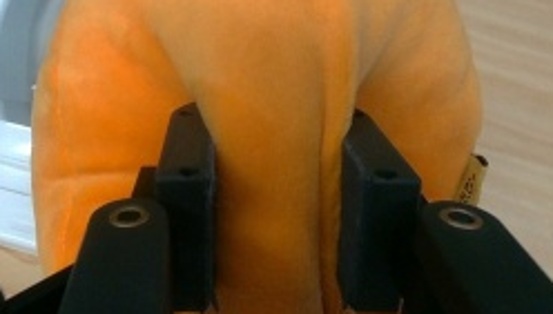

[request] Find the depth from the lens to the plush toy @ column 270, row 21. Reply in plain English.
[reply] In camera coordinates, the plush toy @ column 270, row 21 has a depth of 86 mm.
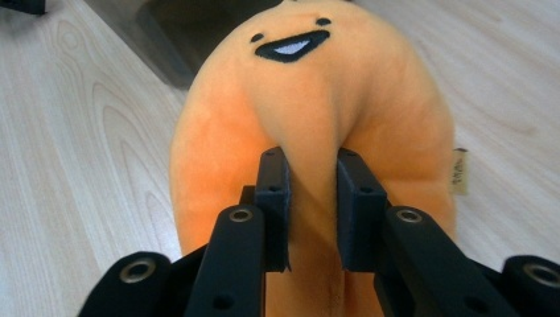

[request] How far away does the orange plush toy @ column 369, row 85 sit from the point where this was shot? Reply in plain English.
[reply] The orange plush toy @ column 369, row 85 is at a depth of 110 mm.
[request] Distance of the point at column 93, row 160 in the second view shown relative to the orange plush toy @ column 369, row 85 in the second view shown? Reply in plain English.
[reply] The vector from the orange plush toy @ column 369, row 85 in the second view shown to the point at column 93, row 160 in the second view shown has a length of 199 mm.
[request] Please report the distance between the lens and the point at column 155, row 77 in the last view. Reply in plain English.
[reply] Along the camera's viewing axis, the point at column 155, row 77 in the last view is 232 mm out.
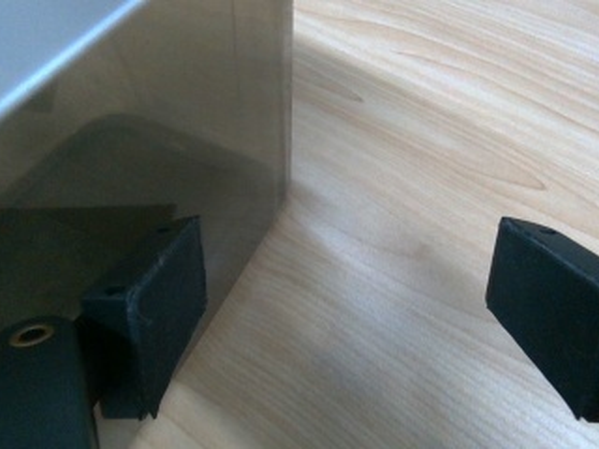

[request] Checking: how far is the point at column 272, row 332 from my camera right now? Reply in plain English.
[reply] The distance between the lens and the point at column 272, row 332 is 151 mm.
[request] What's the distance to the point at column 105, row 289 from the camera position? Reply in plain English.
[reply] The range from the camera to the point at column 105, row 289 is 68 mm.
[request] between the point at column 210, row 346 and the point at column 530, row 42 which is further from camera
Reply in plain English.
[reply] Comparing the point at column 210, row 346 with the point at column 530, row 42, the object at greater depth is the point at column 530, row 42.
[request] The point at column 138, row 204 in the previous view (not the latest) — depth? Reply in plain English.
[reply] The point at column 138, row 204 in the previous view (not the latest) lies at roughly 191 mm from the camera.
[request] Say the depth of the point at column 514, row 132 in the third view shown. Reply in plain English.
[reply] Looking through the camera, the point at column 514, row 132 in the third view shown is about 199 mm away.
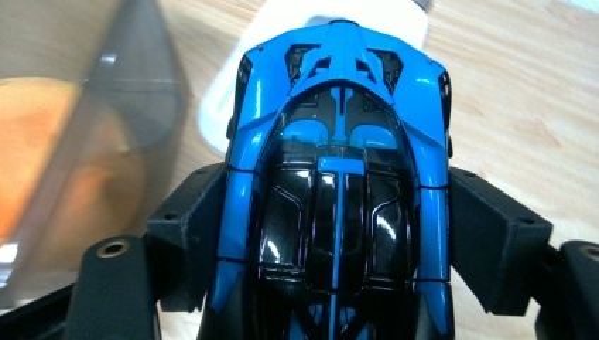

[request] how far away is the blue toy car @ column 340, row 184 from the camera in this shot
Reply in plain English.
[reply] In camera coordinates, the blue toy car @ column 340, row 184 has a depth of 79 mm.
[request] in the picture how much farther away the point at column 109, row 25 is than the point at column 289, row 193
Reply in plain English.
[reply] In this image, the point at column 109, row 25 is behind the point at column 289, row 193 by roughly 260 mm.
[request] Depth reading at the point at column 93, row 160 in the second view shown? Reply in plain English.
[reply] From the lens, the point at column 93, row 160 in the second view shown is about 208 mm away.
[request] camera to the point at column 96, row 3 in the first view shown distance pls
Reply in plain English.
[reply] The distance from the camera to the point at column 96, row 3 in the first view shown is 97 mm.
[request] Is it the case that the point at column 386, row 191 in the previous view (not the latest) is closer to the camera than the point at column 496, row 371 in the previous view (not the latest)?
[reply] nope
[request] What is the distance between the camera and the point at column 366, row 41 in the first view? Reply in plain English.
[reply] From the lens, the point at column 366, row 41 in the first view is about 97 mm away.
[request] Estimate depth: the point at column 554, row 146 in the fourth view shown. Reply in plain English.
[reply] Relative to the camera, the point at column 554, row 146 in the fourth view shown sits at a depth of 266 mm.
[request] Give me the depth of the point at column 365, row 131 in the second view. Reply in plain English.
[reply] The picture puts the point at column 365, row 131 in the second view at a depth of 122 mm.
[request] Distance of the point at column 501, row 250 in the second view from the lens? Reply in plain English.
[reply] The point at column 501, row 250 in the second view lies at roughly 156 mm from the camera.
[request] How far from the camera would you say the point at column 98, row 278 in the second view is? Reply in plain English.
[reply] The range from the camera to the point at column 98, row 278 in the second view is 176 mm.
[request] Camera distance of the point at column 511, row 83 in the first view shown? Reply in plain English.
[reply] The point at column 511, row 83 in the first view shown appears at a camera distance of 289 mm.
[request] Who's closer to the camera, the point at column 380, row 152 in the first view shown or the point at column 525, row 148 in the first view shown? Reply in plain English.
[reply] Depth-wise, of the point at column 380, row 152 in the first view shown and the point at column 525, row 148 in the first view shown, the nearer is the point at column 380, row 152 in the first view shown.
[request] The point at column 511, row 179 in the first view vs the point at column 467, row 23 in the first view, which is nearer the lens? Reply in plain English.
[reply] Depth-wise, of the point at column 511, row 179 in the first view and the point at column 467, row 23 in the first view, the nearer is the point at column 511, row 179 in the first view.
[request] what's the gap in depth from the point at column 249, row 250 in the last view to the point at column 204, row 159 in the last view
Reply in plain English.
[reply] Relative to the point at column 249, row 250 in the last view, the point at column 204, row 159 in the last view is further back by 194 mm.
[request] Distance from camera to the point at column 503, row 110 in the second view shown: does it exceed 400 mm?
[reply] nope
